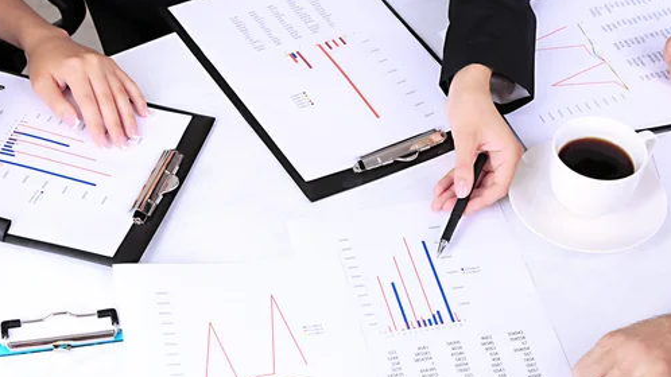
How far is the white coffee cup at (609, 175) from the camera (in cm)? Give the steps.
Edges: (549, 159), (648, 159)
Real size ≈ 11.7 cm
Apparent size = 648 - 549 = 99 px
Focal length ≈ 830 px
Distance from the camera = focal length * real size / apparent size = 830 * 11.7 / 99 = 98.1 cm
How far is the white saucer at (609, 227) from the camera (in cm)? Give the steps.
Edges: (509, 191), (667, 211)
Real size ≈ 19.3 cm
Apparent size = sqrt((667 - 509)^2 + (211 - 191)^2) = 159 px
Distance from the camera = focal length * real size / apparent size = 830 * 19.3 / 159 = 100.7 cm
